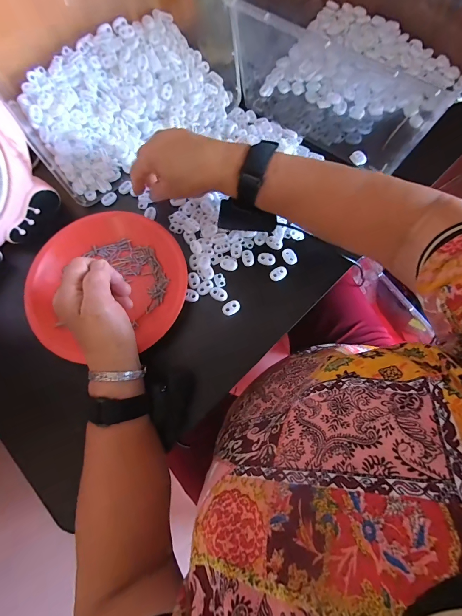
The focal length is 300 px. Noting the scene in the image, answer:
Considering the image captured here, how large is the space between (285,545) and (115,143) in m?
0.486

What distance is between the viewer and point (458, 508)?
0.485ft

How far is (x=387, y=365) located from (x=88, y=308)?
10.03 inches

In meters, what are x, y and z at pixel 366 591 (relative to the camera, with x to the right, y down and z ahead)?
(0.068, 0.143, 0.151)

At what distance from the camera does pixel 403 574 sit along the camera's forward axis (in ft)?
0.475

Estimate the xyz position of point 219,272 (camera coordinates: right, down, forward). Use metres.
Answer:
(-0.015, -0.047, 0.398)

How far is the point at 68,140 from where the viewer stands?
0.414 metres

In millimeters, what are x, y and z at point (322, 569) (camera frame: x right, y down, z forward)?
(51, 147, 170)

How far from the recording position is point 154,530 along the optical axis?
30.0cm

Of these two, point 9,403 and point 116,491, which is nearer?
point 116,491

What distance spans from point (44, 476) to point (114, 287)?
0.795 feet

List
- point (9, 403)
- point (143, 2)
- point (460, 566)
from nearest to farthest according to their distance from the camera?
point (460, 566)
point (9, 403)
point (143, 2)

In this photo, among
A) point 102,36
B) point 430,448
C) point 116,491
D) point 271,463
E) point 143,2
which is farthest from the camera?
point 143,2

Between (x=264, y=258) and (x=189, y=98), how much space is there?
0.265m

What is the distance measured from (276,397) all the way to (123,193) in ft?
1.160

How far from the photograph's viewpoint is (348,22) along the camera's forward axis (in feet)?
1.592

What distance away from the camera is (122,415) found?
29.2cm

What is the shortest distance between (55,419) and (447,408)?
0.449 meters

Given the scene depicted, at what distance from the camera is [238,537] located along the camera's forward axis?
0.207 metres

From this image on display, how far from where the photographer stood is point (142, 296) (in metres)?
0.392

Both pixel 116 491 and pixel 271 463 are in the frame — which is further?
pixel 116 491

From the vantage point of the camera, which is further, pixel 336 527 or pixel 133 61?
pixel 133 61

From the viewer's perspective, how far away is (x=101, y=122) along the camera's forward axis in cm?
42.7
